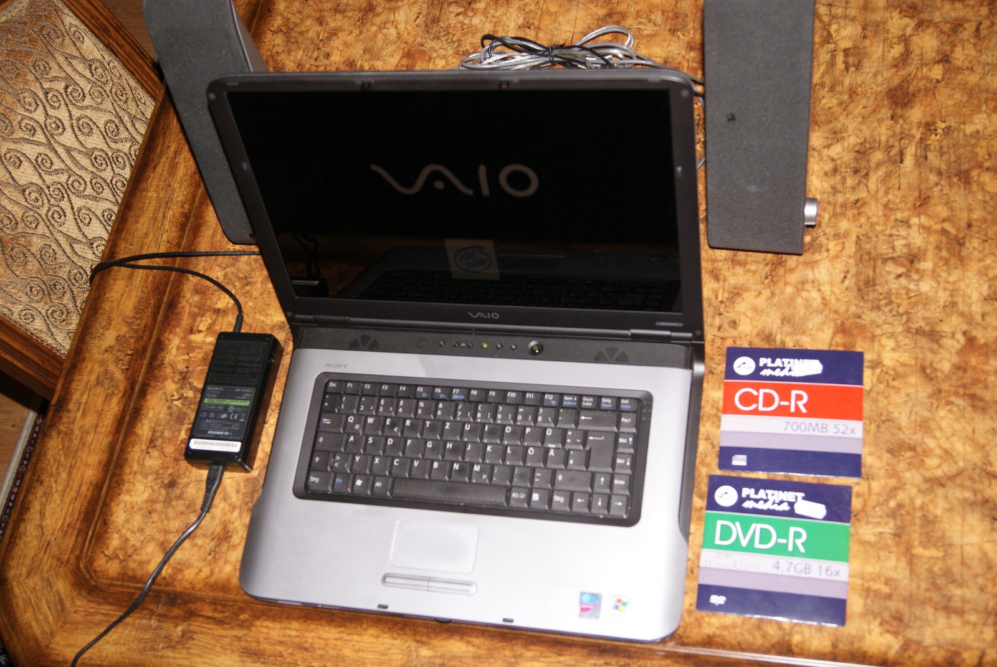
From the screen bezel at 463,312 to the laptop keyboard at 478,449 it is 4.8 inches.
The real-world distance between the laptop screen at 470,197 and the laptop at 476,341 is approximately 5.2 inches.
The distance of point 509,10 from the function key row at 481,395 is about 17.2 inches.
From the lens, the function key row is about 40.0 inches away.
The distance between the lens and the laptop at 476,341 is 41.2 inches.
